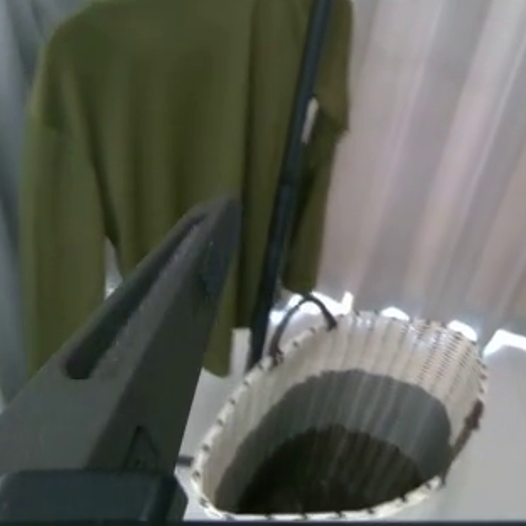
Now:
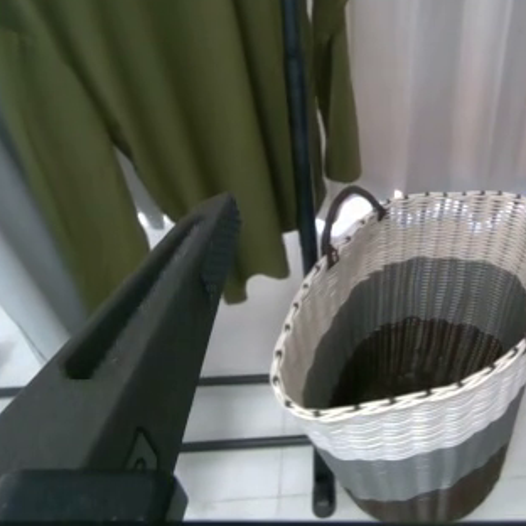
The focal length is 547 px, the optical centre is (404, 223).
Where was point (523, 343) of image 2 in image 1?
[436, 480]
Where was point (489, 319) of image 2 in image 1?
[411, 442]
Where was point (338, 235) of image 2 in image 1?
[286, 339]
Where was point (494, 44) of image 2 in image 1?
[465, 183]
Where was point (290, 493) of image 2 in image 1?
out of view
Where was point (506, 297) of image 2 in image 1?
[431, 424]
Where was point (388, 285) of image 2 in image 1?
[322, 391]
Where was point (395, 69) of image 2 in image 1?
[371, 185]
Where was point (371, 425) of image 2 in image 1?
out of view
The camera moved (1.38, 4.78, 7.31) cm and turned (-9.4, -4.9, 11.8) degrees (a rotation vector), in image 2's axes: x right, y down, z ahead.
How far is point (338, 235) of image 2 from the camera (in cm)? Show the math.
In image 1: (286, 339)
Lens distortion: small
With the camera's turn undone = (286, 339) rotated by (9.4, 4.9, -11.8) degrees = (352, 263)
Disparity in y = 263 - 235 = 28 px
Pixels from centre = 263 - 223 = 40 px
Depth = (focal length * move down - pixels from centre * move ahead) / disparity = (547 * 4.78 - 40 * 7.31) / 28 = (2614.66 - 292.4) / 28 = 2322.26 / 28 = 82.9 cm
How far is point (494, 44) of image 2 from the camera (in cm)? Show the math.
In image 1: (465, 183)
Lens distortion: small
With the camera's turn undone = (465, 183) rotated by (9.4, 4.9, -11.8) degrees = (496, 73)
Disparity in y = 73 - 44 = 29 px
Pixels from centre = 73 - 223 = -150 px
Depth = (focal length * move down - pixels from centre * move ahead) / disparity = (547 * 4.78 - (-150) * 7.31) / 29 = (2614.66 - (-1096.5)) / 29 = 3711.16 / 29 = 128.0 cm
